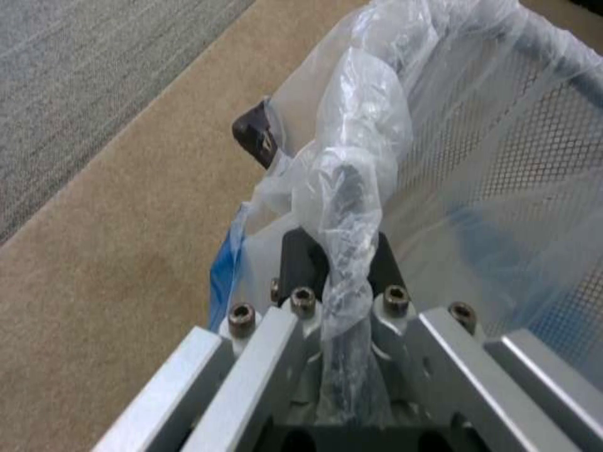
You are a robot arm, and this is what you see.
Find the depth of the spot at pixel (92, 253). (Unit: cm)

The depth is 40 cm.

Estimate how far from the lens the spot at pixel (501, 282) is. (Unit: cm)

It's roughly 22 cm from the lens.

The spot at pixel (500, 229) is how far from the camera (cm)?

Its depth is about 21 cm.

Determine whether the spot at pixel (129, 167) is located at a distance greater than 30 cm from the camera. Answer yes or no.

yes

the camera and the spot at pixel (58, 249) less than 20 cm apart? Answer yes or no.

no

